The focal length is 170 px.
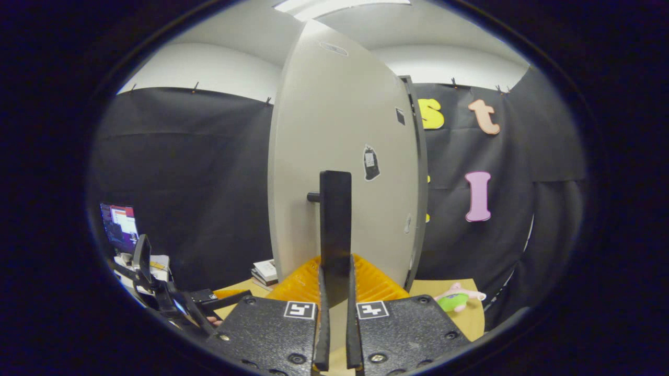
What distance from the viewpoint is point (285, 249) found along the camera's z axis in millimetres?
126

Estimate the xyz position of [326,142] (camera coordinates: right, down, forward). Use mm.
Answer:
(-9, -57, 162)

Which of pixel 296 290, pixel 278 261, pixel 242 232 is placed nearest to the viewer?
pixel 296 290

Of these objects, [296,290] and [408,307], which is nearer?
[408,307]

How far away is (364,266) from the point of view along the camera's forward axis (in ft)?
0.397

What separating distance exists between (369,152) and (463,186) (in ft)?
2.539

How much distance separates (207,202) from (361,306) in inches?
23.47

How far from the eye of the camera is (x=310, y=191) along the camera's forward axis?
14.8 centimetres

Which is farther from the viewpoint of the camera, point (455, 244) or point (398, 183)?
point (455, 244)

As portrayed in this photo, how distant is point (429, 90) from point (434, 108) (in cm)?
17.7

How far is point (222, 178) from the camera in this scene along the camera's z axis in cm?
53.1

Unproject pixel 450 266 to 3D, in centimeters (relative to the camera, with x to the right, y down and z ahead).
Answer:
(63.4, 46.2, 67.3)

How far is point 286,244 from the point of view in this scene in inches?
5.02

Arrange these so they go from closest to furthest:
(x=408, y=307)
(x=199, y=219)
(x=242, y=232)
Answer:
(x=408, y=307)
(x=199, y=219)
(x=242, y=232)

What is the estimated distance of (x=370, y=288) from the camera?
0.087 metres

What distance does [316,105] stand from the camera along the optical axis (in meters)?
0.153

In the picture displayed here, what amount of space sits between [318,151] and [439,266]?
96.3cm

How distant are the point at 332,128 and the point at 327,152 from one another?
0.033 meters

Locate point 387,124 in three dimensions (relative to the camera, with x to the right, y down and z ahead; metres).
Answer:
(0.087, -0.131, 0.253)

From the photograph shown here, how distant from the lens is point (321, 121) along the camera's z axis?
6.19 inches

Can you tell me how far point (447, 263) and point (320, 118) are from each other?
98.0 centimetres

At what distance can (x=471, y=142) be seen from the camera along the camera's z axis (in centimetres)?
65.0

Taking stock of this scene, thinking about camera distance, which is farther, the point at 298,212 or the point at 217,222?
the point at 217,222
